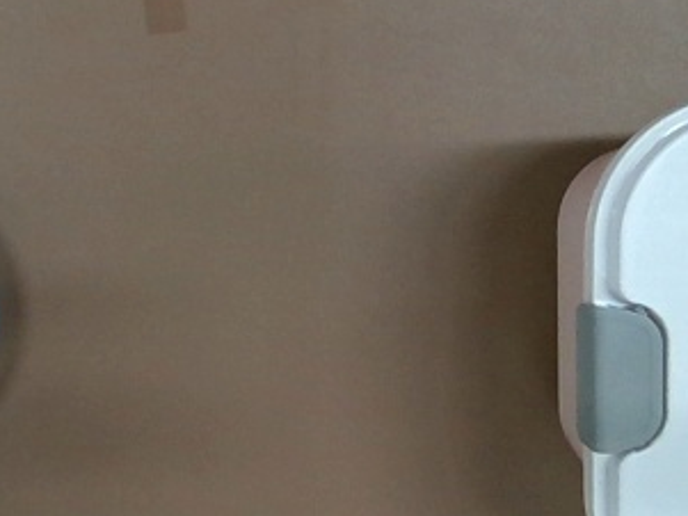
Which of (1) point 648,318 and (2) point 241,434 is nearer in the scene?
(1) point 648,318

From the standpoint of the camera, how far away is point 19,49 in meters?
0.512

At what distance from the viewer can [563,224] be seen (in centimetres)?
51.9

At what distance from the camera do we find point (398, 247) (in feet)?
1.784

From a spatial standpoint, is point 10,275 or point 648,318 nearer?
point 648,318

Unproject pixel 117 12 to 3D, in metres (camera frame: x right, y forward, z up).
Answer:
(-0.135, 0.514, 0.147)

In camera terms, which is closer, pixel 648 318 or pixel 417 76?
pixel 648 318

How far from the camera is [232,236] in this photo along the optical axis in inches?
21.11

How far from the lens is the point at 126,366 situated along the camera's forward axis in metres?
0.542

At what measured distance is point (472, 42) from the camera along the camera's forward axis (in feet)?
1.741

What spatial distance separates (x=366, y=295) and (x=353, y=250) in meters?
0.029

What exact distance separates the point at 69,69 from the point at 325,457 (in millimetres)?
286

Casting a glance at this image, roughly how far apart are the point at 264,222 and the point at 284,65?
95mm

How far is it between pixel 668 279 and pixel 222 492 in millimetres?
300

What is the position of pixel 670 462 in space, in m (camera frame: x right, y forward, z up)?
(0.140, 0.407, -0.088)

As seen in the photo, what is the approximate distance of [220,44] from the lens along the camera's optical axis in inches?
20.49

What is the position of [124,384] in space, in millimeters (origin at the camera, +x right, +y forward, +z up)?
(-138, 544, -79)

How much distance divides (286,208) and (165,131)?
3.42 inches

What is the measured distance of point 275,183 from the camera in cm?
53.4

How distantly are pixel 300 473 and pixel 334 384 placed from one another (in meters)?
0.061

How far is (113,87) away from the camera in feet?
1.704
